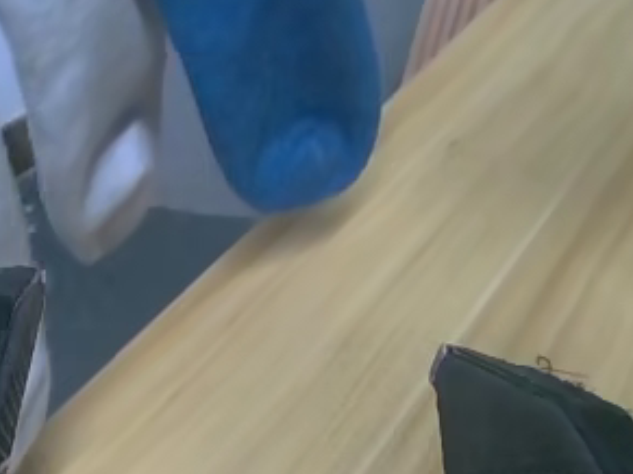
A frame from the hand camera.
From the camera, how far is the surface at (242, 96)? 11.7 in
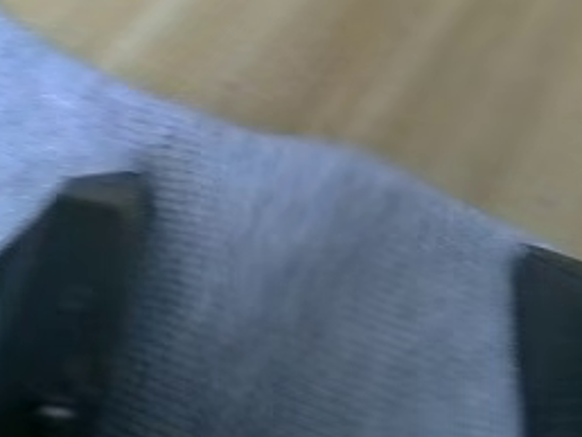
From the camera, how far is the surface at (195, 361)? 3.8 in
